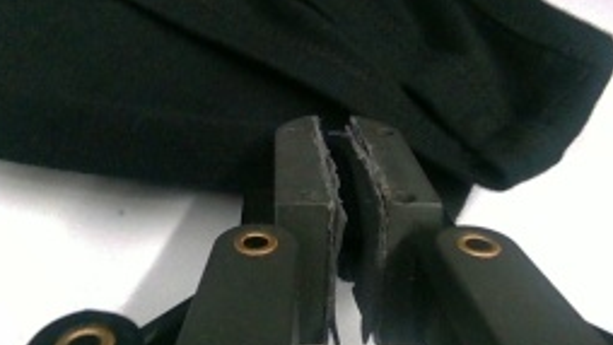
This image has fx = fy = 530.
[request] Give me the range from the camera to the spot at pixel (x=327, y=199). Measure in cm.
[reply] Around 8.2 centimeters
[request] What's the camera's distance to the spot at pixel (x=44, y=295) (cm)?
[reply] Around 11.3 centimeters
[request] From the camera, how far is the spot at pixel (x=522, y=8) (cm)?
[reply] Around 14.4 centimeters
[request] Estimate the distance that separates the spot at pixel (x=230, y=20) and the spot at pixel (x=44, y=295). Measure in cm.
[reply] Around 8.5 centimeters
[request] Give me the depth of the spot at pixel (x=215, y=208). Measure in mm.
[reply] Around 116 millimeters
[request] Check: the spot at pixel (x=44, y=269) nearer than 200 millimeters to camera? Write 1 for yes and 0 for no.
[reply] 1
